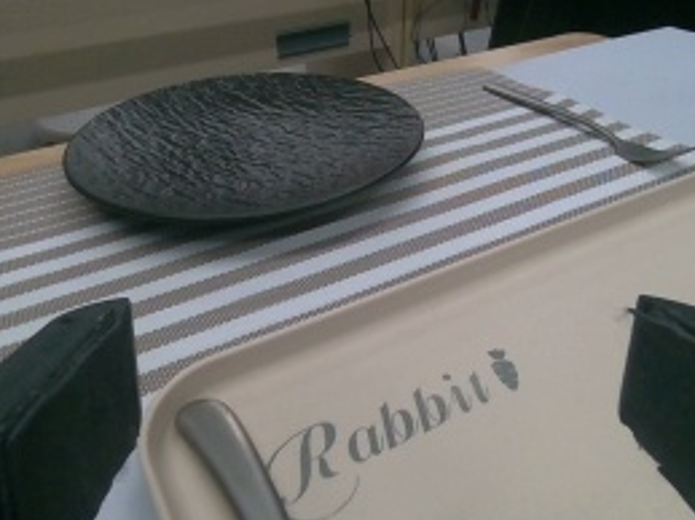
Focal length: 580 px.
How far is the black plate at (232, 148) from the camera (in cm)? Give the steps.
True size ≈ 19.9 cm
Opposite edges: (64, 161), (423, 132)
Apparent size = √((423 − 64)² + (161 − 132)²) = 360 px
Distance = focal length × true size ÷ apparent size = 580 × 19.9 ÷ 360 = 32.1 cm
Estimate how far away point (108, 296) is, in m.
0.257
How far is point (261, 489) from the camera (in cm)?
16.9
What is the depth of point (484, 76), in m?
0.471
